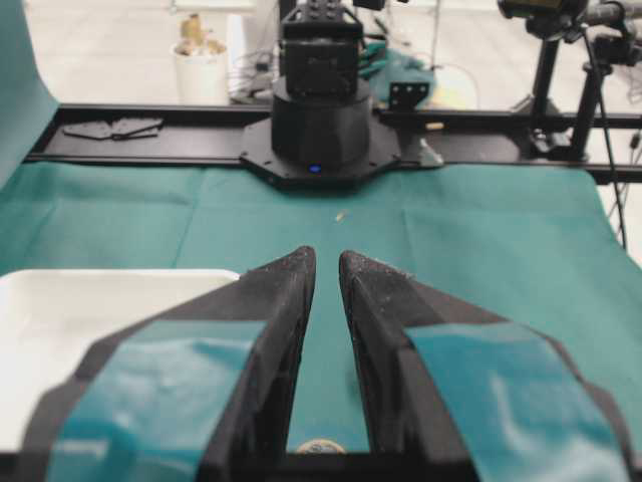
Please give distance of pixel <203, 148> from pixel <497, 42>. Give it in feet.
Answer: The vector from pixel <203, 148> to pixel <497, 42> has a length of 9.6 ft.
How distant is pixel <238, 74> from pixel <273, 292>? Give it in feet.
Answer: The Euclidean distance from pixel <273, 292> to pixel <238, 74> measures 7.8 ft.
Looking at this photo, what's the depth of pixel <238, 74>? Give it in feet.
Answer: Measured from the camera, pixel <238, 74> is 7.9 ft away.
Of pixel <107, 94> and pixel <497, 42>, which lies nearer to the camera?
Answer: Between pixel <107, 94> and pixel <497, 42>, the lens is nearest to pixel <107, 94>.
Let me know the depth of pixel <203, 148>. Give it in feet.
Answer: Pixel <203, 148> has a depth from the camera of 2.9 ft.
